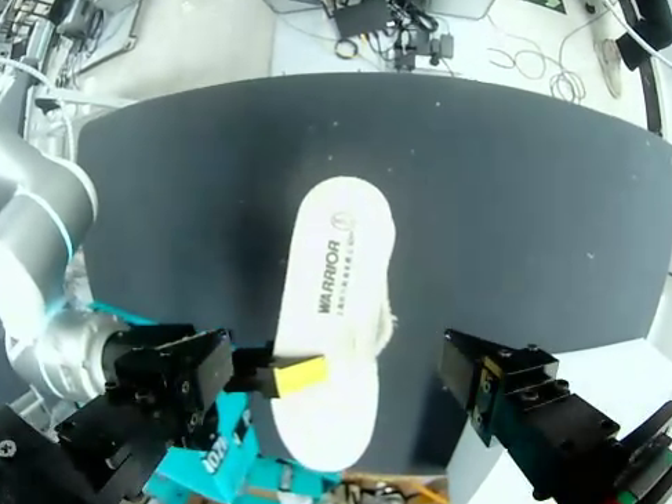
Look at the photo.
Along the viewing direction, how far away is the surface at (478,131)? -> 29.4 centimetres.
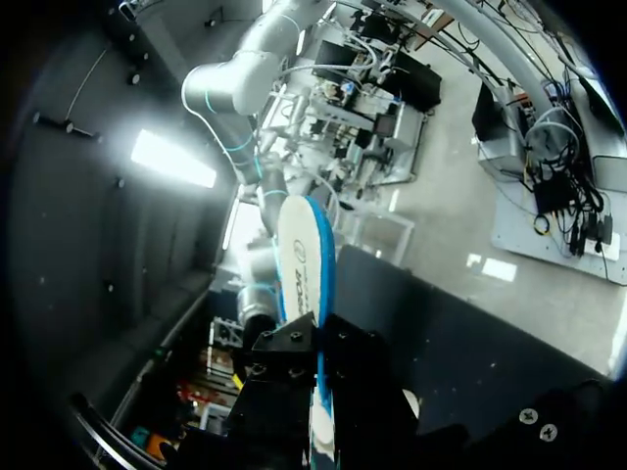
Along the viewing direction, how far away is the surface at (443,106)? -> 132.3 centimetres.
